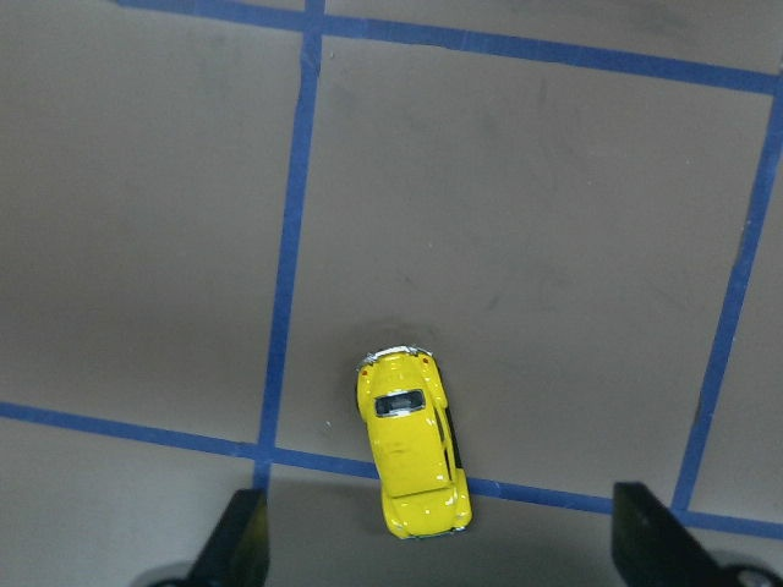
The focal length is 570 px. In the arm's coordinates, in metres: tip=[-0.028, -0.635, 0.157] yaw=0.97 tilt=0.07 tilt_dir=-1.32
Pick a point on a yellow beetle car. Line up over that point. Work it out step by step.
Yellow beetle car: pixel (400, 396)
Where the gripper would land: (429, 365)
Gap right in the image ~ -0.015 m
Gap up in the image ~ -0.013 m
Image right, in the arm's axes = (cos(yaw), sin(yaw)) = (cos(0.97), sin(0.97)) = (0.565, 0.825)
Image up, in the arm's axes = (-sin(yaw), cos(yaw)) = (-0.825, 0.565)
Move = gap right * image right + gap up * image up = -0.015 * (0.565, 0.825) + (-0.013) * (-0.825, 0.565) = (0.002, -0.020) m
Goal = tip + move = (-0.028, -0.635) + (0.002, -0.020) = (-0.026, -0.655) m
Length of the move = sqrt(0.002**2 + (-0.020)**2) = 0.02010 m
Lined up to begin with (within 0.02 m)? 0.02010 >= 0.02, so no
